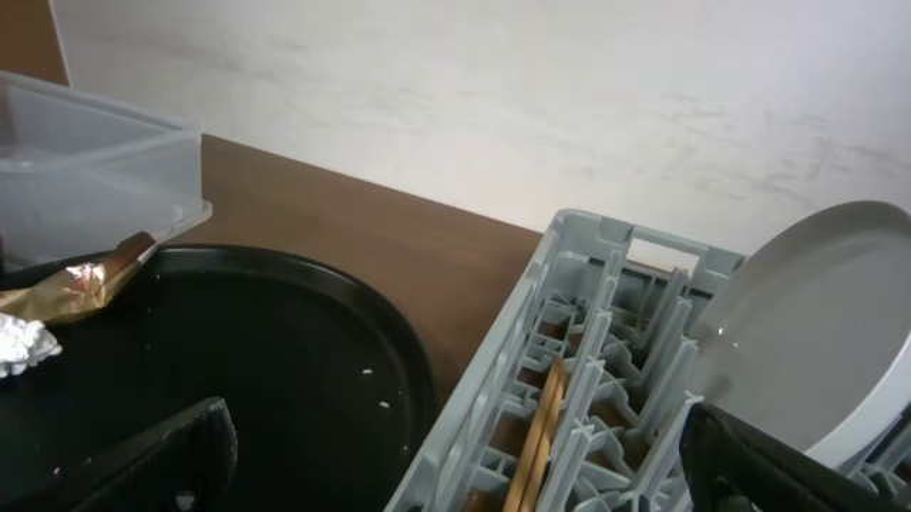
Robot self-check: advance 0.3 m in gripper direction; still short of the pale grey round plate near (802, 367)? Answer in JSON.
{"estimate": false}
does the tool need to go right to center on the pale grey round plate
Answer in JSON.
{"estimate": true}
